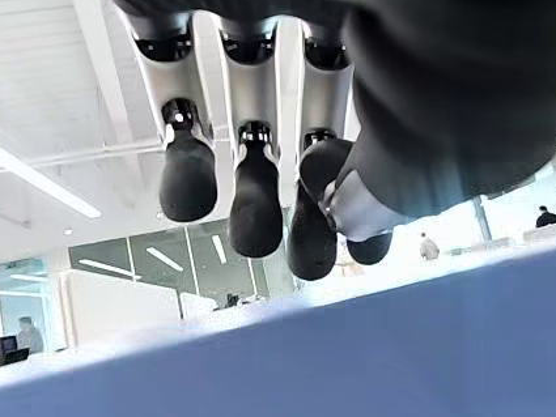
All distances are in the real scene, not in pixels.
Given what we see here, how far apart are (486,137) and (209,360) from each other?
4.9 cm

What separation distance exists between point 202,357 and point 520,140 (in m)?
0.053

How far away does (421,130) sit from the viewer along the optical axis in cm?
6.5

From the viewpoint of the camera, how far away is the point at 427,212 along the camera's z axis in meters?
0.084

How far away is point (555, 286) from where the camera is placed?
61 millimetres

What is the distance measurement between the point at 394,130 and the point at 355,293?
0.109 ft

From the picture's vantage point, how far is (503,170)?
6.5 cm

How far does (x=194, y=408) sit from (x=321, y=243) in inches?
3.50

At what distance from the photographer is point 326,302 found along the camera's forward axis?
46mm

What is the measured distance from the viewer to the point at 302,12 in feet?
0.245

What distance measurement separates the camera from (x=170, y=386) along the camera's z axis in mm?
47

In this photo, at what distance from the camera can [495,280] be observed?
0.047 m

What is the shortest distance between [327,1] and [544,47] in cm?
3.2

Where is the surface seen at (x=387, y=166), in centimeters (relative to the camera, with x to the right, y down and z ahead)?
(2.1, -0.8, 7.8)

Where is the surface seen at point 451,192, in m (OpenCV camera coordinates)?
(0.032, -0.003, 0.076)

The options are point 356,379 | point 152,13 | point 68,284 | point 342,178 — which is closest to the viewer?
point 356,379

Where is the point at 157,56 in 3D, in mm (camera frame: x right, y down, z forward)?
(-34, -43, 123)

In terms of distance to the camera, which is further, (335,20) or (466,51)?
(335,20)

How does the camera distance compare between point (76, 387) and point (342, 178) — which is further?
point (342, 178)

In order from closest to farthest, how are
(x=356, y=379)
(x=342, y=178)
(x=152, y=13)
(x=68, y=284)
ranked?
(x=356, y=379) → (x=152, y=13) → (x=342, y=178) → (x=68, y=284)

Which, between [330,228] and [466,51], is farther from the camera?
[330,228]

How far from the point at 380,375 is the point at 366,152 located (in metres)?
0.048

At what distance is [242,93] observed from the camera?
0.149 meters
